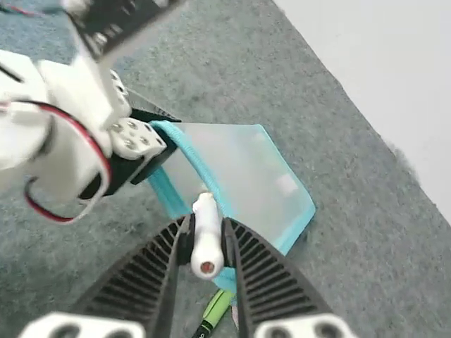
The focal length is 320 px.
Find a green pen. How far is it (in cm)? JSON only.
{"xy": [215, 314], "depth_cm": 28.0}
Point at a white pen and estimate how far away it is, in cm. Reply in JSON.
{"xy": [204, 239], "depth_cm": 12.2}
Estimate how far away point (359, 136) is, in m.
0.46
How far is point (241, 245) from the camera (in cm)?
11.4
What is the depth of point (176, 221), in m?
0.12
